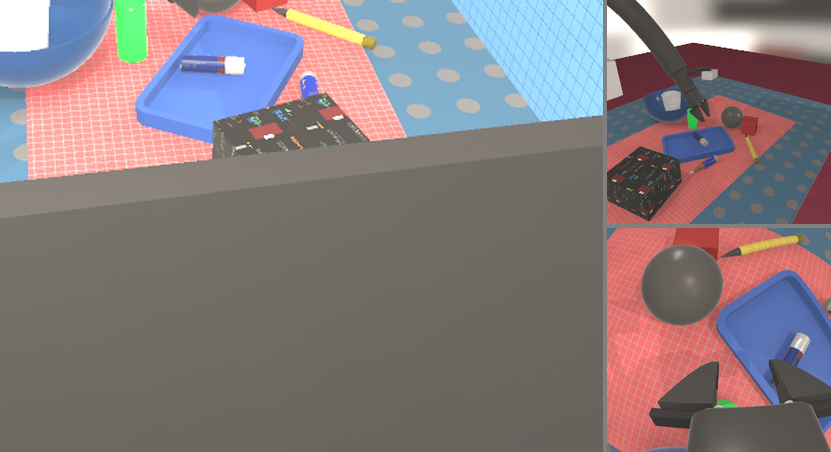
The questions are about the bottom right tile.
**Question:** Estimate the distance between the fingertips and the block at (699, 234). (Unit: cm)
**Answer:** Approximately 13.1 centimeters.

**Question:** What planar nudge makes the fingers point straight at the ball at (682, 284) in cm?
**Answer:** Go 4.4 centimeters left and 6.0 centimeters up.

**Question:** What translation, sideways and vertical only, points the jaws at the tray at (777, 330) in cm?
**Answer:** Adjust 4.4 centimeters right and 0.1 centimeters up.

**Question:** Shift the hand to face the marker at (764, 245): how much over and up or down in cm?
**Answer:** 3.5 centimeters right and 9.9 centimeters up, then it's aligned.

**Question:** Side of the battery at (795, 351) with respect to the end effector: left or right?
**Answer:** Pretty sure it's right.

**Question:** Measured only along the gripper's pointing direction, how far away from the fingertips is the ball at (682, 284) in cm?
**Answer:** About 0.6 centimeters.

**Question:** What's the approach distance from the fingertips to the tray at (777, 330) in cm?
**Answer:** Still 6.0 centimeters.

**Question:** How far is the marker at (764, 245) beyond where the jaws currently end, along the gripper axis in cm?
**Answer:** Roughly 11.4 centimeters.

